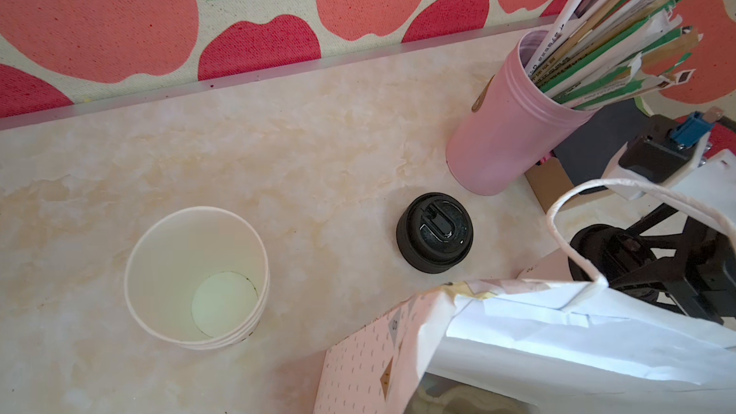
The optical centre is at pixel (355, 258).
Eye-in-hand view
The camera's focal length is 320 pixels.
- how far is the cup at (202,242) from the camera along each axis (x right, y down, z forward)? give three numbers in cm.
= (-11.8, -0.9, 25.7)
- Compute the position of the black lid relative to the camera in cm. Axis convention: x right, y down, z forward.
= (10.0, -2.3, 37.5)
